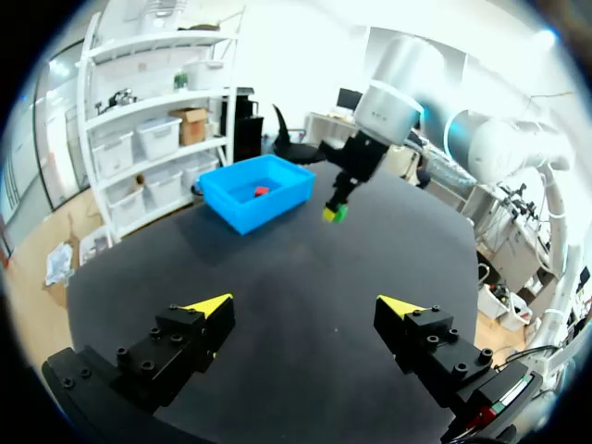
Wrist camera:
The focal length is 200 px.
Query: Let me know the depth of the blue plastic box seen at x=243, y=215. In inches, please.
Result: 14 in
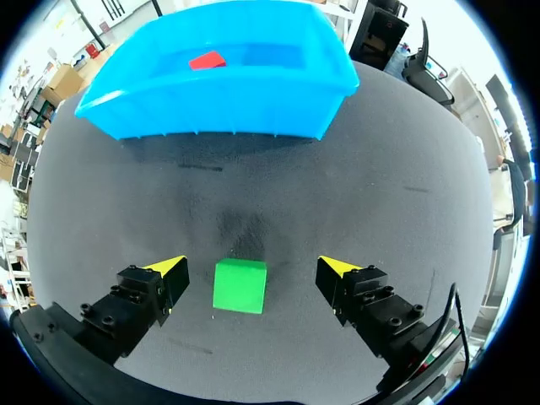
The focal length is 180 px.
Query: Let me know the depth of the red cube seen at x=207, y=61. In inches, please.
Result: 5 in
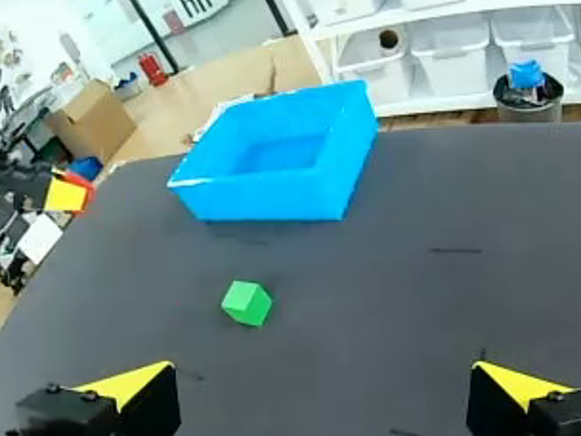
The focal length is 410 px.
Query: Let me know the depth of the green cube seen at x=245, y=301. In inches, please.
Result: 14 in
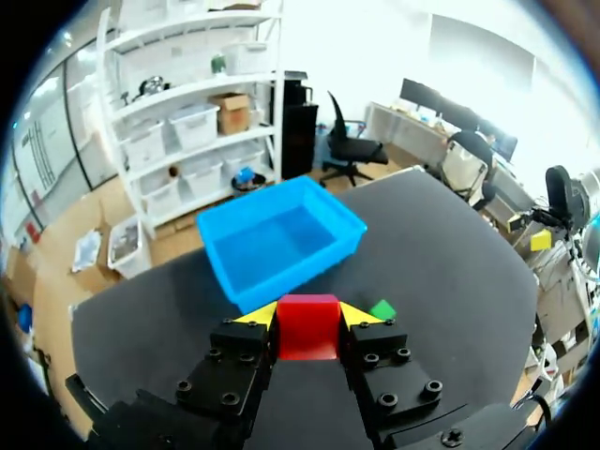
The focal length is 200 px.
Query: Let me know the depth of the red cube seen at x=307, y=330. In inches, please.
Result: 4 in
